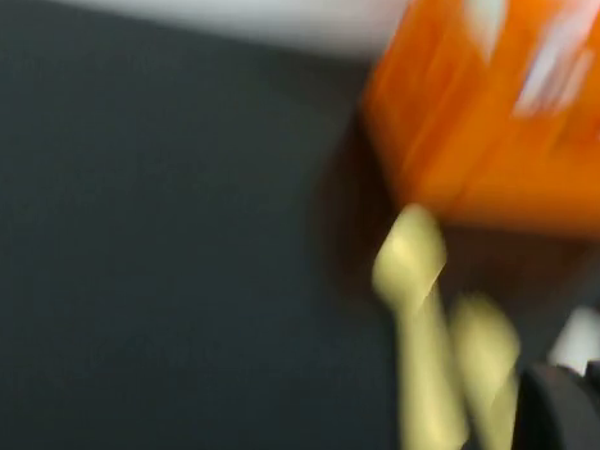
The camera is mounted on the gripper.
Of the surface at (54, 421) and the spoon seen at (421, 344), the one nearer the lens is the surface at (54, 421).
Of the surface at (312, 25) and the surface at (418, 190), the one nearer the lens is the surface at (418, 190).
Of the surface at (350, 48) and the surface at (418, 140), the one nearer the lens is the surface at (418, 140).
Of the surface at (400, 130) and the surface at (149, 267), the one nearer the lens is the surface at (149, 267).
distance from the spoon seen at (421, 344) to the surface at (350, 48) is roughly 279 millimeters
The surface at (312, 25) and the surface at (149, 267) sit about 300 millimeters from each other.
